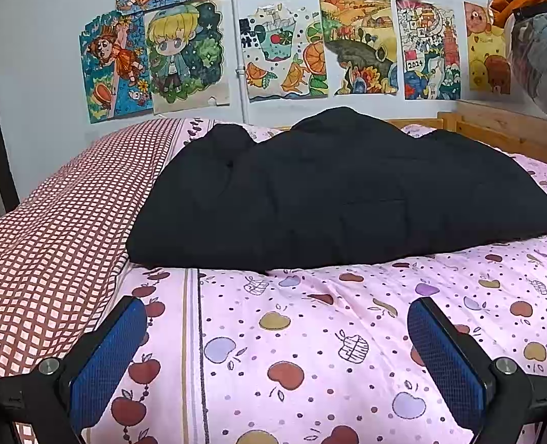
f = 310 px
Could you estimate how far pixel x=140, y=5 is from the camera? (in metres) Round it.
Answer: 0.78 metres
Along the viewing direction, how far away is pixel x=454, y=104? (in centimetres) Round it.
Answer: 99 centimetres
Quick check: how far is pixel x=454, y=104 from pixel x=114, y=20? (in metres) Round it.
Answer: 1.26 metres
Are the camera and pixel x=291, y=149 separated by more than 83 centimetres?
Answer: No
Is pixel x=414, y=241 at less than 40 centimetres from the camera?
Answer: Yes
